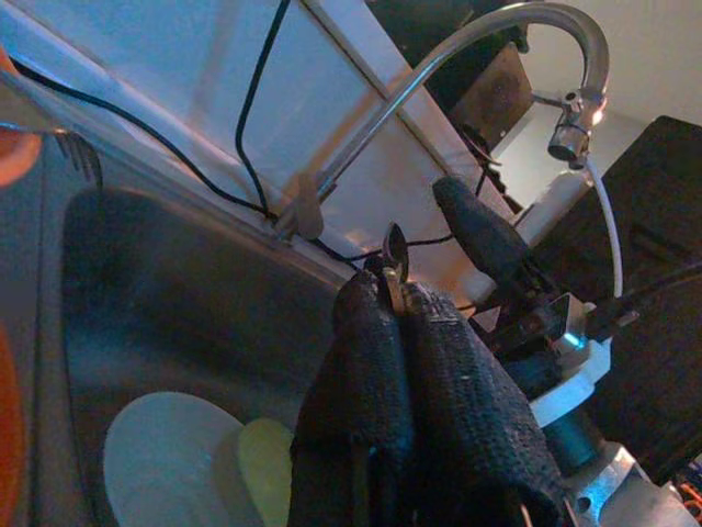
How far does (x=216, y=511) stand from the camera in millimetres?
341

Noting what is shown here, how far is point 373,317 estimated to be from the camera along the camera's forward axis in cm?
7.4

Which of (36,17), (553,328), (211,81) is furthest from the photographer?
(211,81)

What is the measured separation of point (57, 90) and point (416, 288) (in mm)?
396

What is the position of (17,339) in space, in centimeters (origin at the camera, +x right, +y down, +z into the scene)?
(-11.2, 2.4, 14.5)

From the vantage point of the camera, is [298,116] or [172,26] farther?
[298,116]

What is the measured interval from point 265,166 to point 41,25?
0.752 feet

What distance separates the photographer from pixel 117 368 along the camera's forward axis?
1.256 ft

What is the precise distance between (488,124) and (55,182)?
568 mm

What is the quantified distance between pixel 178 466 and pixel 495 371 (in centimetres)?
35.0

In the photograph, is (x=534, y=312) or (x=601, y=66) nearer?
(x=534, y=312)

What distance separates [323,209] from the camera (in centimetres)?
57.6

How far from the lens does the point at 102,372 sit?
37.1 cm

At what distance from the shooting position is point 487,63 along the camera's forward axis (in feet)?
1.97

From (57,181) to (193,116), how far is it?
211 mm

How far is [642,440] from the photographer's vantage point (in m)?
0.50

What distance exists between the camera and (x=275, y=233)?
1.599 ft

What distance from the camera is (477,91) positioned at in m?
0.61

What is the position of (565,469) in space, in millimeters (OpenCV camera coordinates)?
(88, 84, 183)

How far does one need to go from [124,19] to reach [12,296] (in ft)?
0.99

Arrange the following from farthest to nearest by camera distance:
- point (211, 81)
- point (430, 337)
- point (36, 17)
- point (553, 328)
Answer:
point (211, 81) > point (36, 17) > point (553, 328) > point (430, 337)

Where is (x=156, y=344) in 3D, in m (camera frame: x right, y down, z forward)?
(-0.188, 0.073, 0.417)

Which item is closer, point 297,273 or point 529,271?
point 529,271
